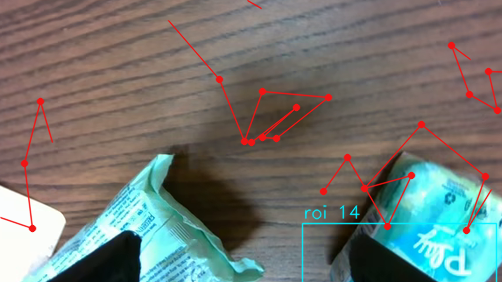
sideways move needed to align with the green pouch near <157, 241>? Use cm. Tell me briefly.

Around 4.1 centimeters left.

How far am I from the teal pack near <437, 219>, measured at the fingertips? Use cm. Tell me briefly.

Estimated at 8.2 centimeters.

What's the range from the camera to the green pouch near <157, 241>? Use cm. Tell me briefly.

Around 12.5 centimeters.

